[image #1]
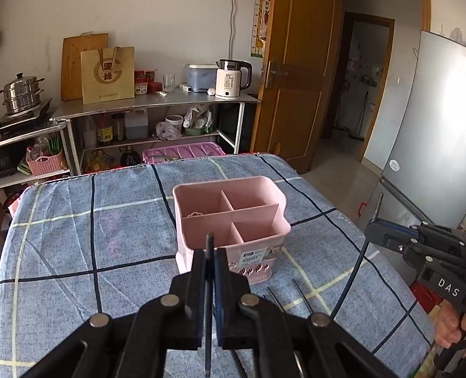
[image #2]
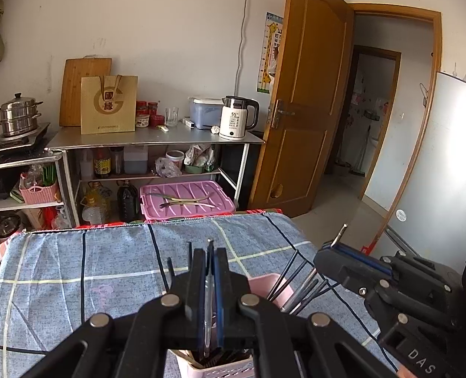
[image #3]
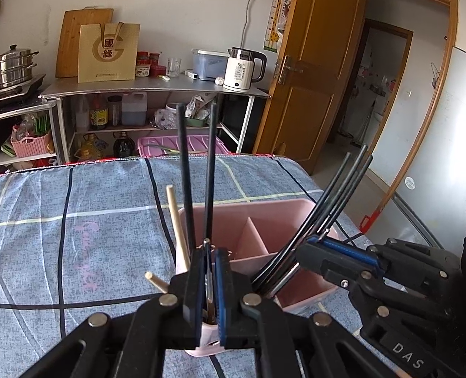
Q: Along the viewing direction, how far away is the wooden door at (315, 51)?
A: 119.2 cm.
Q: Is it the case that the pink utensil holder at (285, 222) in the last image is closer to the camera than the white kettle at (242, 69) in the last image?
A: Yes.
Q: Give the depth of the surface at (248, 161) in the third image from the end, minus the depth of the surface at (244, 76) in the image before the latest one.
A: -89.4 cm.
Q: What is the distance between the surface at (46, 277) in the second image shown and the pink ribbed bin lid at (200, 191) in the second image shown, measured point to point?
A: 118.0 cm.
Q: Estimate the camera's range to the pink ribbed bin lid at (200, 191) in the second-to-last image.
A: 147.0 cm.
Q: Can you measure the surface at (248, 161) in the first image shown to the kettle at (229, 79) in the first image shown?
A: 75.0 cm.
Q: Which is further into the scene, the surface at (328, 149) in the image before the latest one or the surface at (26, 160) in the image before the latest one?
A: The surface at (328, 149) in the image before the latest one.
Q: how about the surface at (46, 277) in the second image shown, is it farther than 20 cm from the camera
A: Yes.
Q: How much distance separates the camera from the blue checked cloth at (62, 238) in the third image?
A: 26.0 cm.
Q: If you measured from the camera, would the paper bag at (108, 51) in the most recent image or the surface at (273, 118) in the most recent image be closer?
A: The paper bag at (108, 51) in the most recent image.
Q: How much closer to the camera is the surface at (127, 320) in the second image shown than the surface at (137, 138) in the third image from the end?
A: 136.0 cm.
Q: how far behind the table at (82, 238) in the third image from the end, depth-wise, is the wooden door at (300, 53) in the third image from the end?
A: 97.2 cm.
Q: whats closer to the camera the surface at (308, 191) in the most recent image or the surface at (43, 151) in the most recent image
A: The surface at (308, 191) in the most recent image.
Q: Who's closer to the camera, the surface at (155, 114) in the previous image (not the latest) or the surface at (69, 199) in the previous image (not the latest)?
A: The surface at (69, 199) in the previous image (not the latest).
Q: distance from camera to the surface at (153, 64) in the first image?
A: 131.6 cm.
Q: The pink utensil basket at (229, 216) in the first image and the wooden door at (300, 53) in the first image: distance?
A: 148.4 cm.
